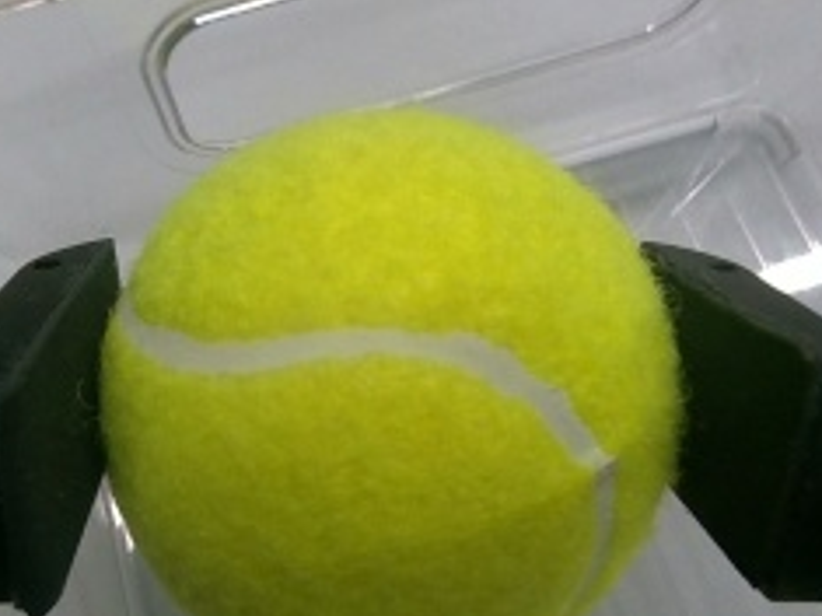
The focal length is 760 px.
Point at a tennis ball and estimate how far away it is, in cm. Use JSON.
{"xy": [390, 386], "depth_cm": 7.4}
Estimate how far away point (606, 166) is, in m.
0.155
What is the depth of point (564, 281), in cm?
7.9
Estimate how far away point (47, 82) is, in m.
0.175
